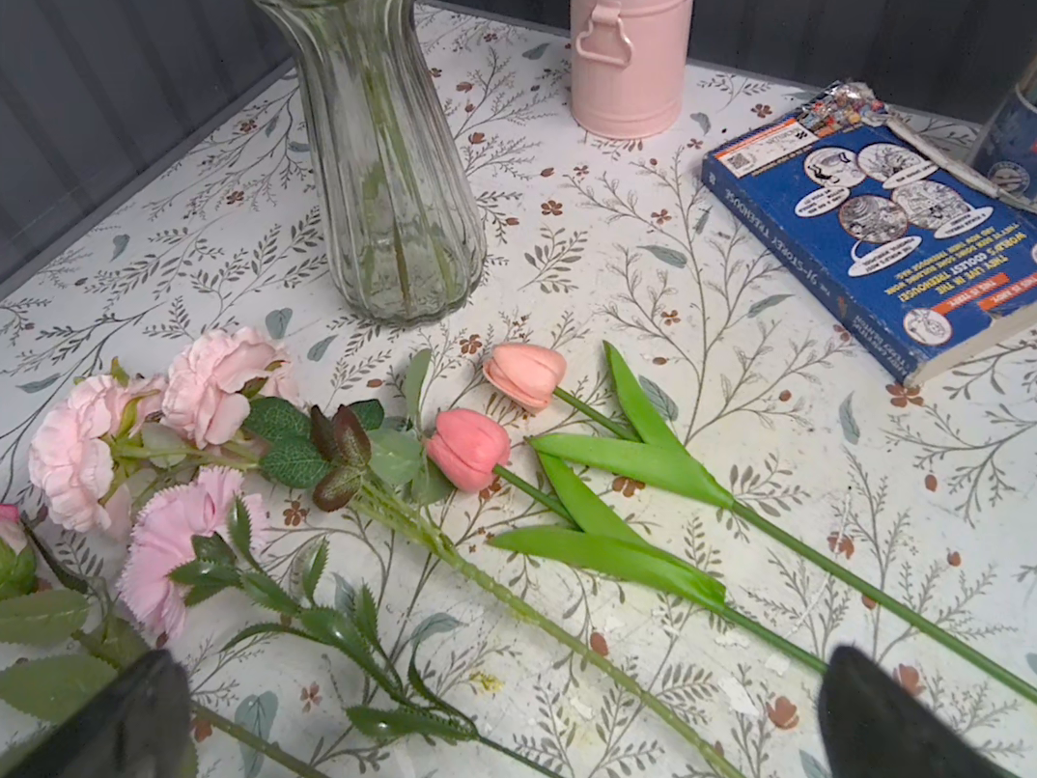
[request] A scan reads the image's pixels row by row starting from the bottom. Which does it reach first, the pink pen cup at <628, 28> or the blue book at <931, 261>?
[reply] the blue book
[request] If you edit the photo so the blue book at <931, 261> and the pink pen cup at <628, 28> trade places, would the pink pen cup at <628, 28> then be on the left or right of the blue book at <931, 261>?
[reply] right
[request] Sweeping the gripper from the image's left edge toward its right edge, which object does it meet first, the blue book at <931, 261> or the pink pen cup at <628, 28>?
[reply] the pink pen cup
